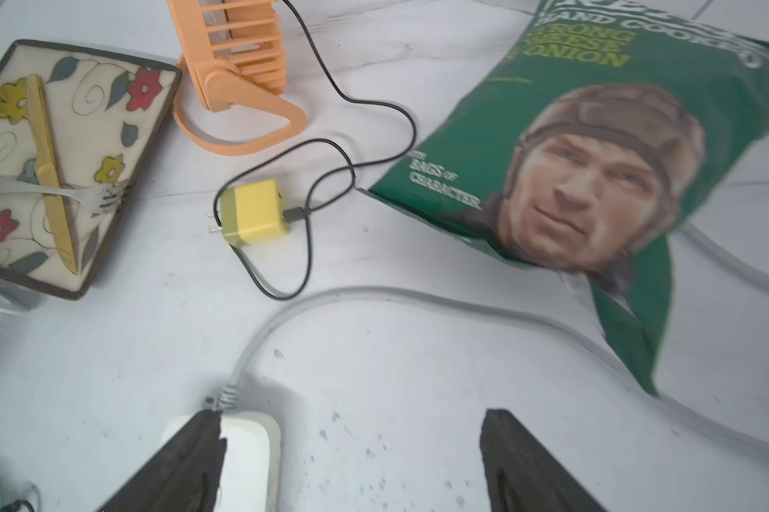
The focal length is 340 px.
Question: Along the gripper's pointing direction, how far is the fingertip plane from the yellow plug block? A rough figure will do. Tell me briefly.
Answer: That'd be 18 centimetres.

Question: The yellow plug block sits on which side of the fingers, left or right? Tell me briefly.
Answer: left

